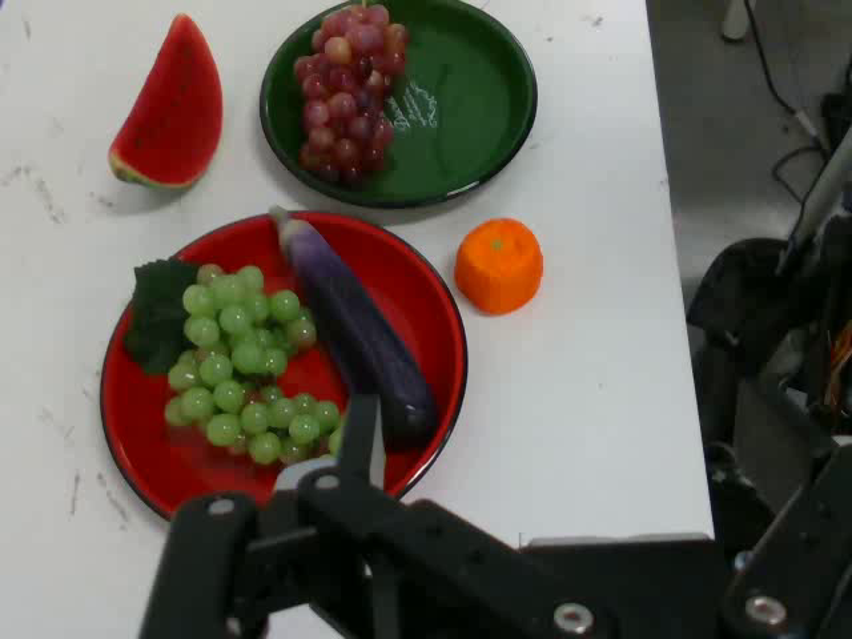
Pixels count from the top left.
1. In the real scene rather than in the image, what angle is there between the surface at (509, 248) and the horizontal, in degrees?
1 degree
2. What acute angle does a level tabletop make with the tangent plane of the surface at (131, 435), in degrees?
60 degrees
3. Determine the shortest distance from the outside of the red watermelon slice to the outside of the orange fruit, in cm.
21.8 centimeters
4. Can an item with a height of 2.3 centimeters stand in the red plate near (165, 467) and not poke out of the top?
yes
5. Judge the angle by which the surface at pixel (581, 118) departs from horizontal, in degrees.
0 degrees
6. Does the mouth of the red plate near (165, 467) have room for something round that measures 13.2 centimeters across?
yes
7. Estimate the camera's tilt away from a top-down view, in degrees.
27 degrees
